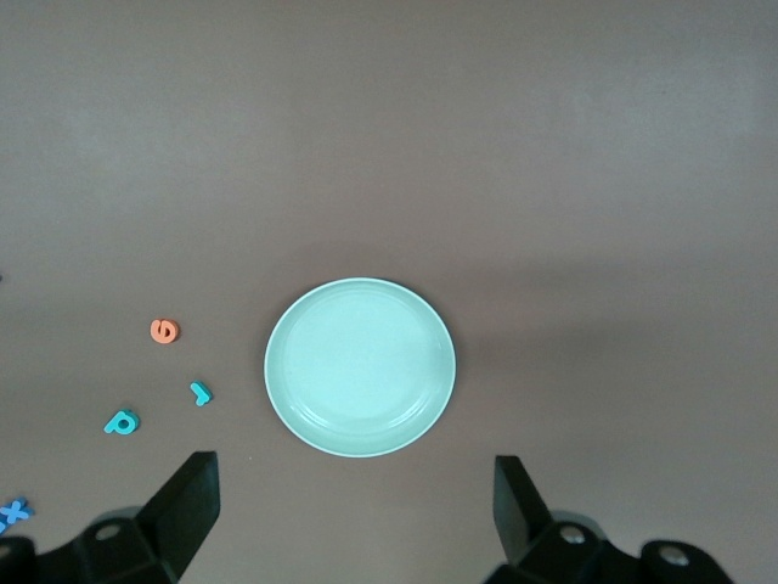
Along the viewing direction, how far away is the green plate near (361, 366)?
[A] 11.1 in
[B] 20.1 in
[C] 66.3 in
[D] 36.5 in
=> [B] 20.1 in
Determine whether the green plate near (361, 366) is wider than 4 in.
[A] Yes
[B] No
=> [A] Yes
